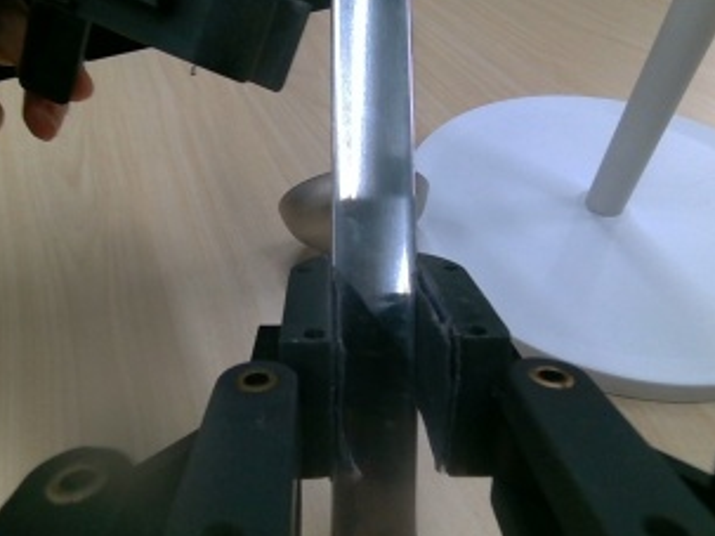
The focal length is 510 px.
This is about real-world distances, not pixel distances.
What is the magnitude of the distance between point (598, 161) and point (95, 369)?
0.28 meters

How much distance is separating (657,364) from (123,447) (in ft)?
0.69

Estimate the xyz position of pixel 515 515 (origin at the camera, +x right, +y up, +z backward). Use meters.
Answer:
(0.020, -0.032, -0.068)

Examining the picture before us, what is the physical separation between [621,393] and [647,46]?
0.32m

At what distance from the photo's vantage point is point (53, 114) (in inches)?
7.58

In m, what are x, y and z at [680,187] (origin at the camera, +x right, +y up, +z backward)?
(0.169, 0.042, -0.278)

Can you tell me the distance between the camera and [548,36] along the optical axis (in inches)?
16.83

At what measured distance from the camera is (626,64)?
0.39 m

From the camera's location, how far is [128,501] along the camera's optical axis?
52mm

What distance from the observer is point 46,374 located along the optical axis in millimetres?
217

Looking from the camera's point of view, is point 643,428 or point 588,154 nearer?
point 643,428

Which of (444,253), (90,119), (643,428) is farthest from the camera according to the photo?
(90,119)

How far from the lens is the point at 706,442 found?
7.82 inches

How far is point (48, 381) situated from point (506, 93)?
335mm

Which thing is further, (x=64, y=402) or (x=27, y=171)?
(x=27, y=171)

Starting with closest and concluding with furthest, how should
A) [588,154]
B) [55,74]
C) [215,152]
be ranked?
[55,74]
[588,154]
[215,152]

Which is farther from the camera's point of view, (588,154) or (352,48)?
(588,154)

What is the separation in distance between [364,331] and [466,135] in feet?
0.82

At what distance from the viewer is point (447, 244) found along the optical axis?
254 mm

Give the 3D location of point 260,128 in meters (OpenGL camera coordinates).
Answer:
(-0.066, 0.094, -0.344)

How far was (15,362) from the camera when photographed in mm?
221

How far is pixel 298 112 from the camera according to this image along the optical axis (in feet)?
1.17

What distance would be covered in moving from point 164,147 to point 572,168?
0.25 meters
